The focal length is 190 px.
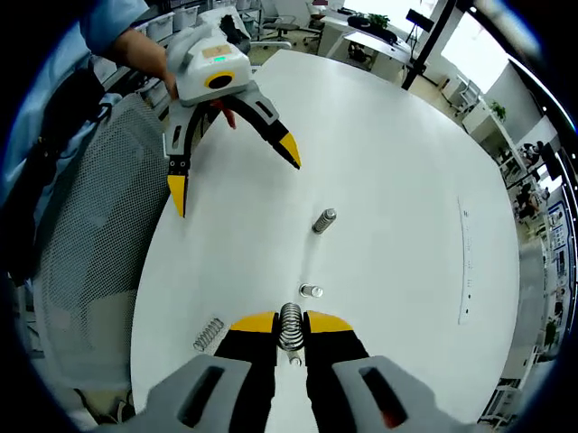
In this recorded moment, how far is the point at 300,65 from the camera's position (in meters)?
0.417

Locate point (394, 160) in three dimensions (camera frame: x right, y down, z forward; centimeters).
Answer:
(20.4, -12.7, 32.8)

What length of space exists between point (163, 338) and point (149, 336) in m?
0.025

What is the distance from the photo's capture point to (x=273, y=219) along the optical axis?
25.4cm

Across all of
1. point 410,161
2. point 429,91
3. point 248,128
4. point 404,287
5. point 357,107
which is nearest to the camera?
point 404,287

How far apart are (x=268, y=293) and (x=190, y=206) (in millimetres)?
162

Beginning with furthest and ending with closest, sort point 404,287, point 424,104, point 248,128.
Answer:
point 424,104 → point 248,128 → point 404,287

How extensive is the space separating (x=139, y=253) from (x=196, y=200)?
13.0 centimetres

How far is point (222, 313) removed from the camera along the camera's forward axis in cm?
20.6

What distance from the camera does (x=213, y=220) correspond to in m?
0.242

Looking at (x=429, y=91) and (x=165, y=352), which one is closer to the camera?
(x=165, y=352)

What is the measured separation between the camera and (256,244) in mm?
240

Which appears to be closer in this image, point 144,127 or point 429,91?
point 144,127

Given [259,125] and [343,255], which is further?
[343,255]

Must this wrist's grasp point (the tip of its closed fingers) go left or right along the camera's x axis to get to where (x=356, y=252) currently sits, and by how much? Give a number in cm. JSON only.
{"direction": "right", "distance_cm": 8.6}

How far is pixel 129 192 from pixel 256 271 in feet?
0.719

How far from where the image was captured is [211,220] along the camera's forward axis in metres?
0.241

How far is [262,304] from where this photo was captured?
0.712 ft

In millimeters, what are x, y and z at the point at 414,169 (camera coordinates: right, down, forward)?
(259, -115, 331)

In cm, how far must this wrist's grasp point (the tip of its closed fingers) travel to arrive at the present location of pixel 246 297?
11.3

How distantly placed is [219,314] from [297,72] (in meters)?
0.565

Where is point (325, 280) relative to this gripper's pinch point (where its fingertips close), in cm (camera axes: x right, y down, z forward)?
(3.9, 1.2, 11.1)

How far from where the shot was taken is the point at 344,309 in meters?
0.227

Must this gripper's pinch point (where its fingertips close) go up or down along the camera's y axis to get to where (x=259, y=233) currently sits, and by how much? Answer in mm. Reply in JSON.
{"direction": "up", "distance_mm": 49}

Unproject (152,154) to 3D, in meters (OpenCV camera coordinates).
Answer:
(-0.214, -0.105, 0.219)

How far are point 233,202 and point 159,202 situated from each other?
0.432 feet

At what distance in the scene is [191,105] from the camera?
156 mm
